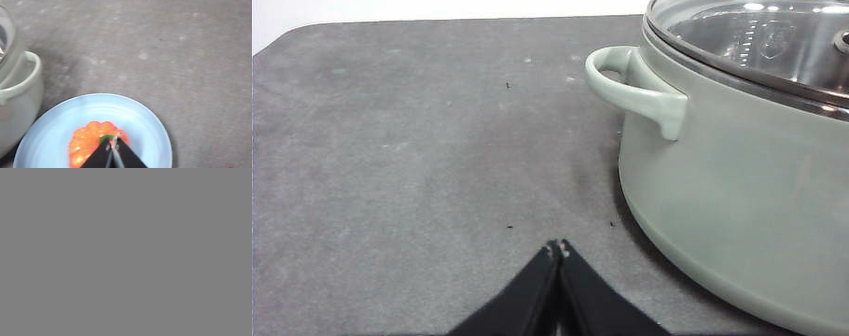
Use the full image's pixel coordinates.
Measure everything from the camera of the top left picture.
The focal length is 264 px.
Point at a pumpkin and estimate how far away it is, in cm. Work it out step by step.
Position in the image: (87, 147)
Edges: (68, 154), (119, 128)
Span in pixels = sqrt((119 - 68)**2 + (154 - 128)**2) = 57 px
Actual span ~ 6.8 cm
Depth = focal length * actual span / span in pixels = 264 * 6.8 / 57 = 31.5 cm
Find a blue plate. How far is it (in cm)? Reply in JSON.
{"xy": [49, 155], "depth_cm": 36.7}
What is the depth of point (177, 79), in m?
0.442
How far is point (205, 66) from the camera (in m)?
0.454
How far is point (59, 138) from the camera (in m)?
0.384
